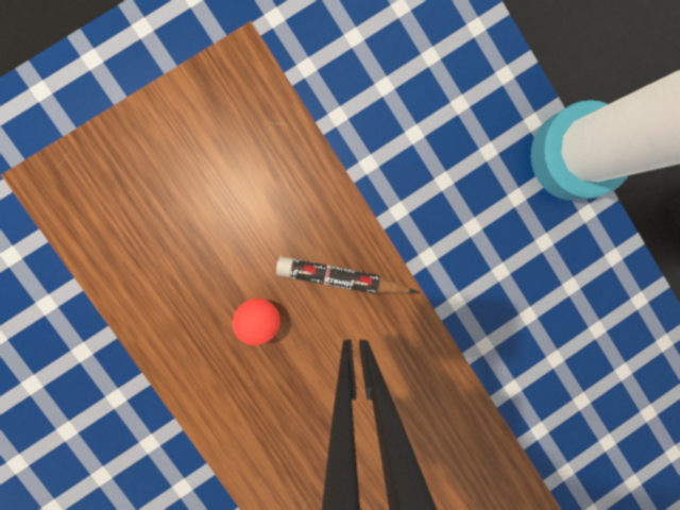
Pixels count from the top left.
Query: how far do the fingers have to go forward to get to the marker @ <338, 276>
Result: 10.1 cm
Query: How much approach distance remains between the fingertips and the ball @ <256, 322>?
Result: 7.1 cm
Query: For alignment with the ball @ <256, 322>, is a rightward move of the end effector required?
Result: no
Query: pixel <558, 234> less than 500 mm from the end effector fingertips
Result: yes
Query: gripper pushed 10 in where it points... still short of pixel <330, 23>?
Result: no
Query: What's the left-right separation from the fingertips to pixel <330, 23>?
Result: left by 1.5 cm
